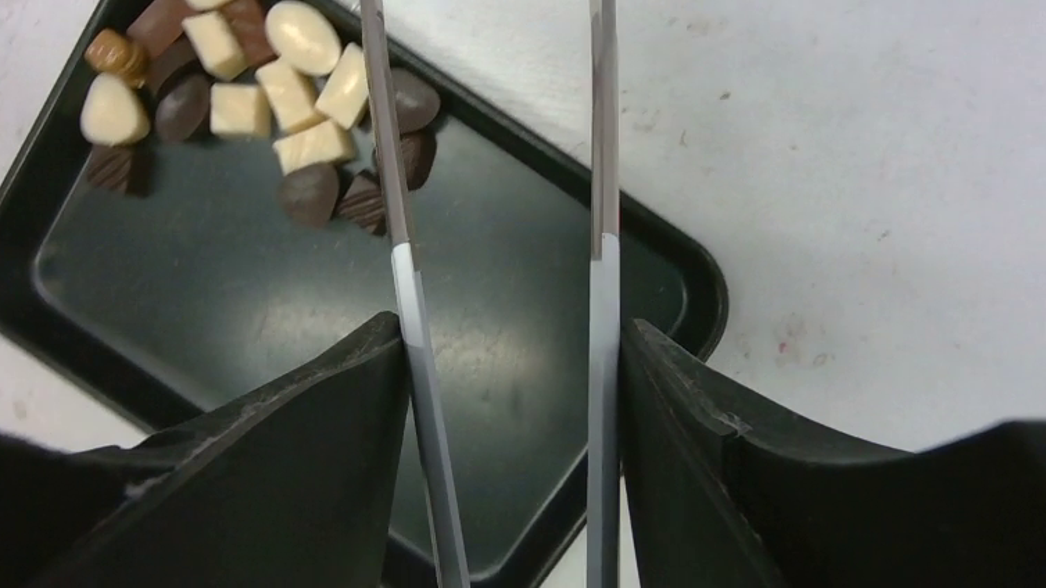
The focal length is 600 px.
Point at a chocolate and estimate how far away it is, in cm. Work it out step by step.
Location: (311, 186)
Endpoints: (300, 223), (317, 163)
Size in pixels = sqrt((317 - 300)^2 + (223 - 163)^2) = 62 px
Actual size: about 3.1 cm
Depth = focal length * actual size / size in pixels = 600 * 3.1 / 62 = 30.0 cm
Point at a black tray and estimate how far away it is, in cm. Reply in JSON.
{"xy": [168, 293], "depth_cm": 32.8}
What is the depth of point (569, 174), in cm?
28.8
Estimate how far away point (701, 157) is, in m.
0.302
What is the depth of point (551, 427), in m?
0.320
